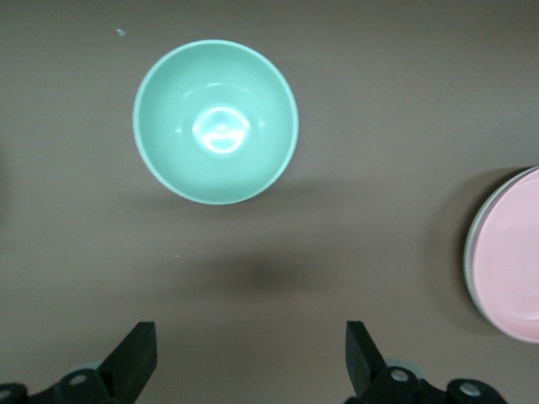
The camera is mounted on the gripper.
In the wrist camera view, aligning the jaws with the mint-green bowl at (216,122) takes a move of 43 mm to the left and 129 mm up.
The fingertips would draw even with the mint-green bowl after a forward move of 160 mm.
The estimated depth of the pale pink plate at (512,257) from the camera is 357 mm.
To grasp the pale pink plate, the jaws have to slide right.
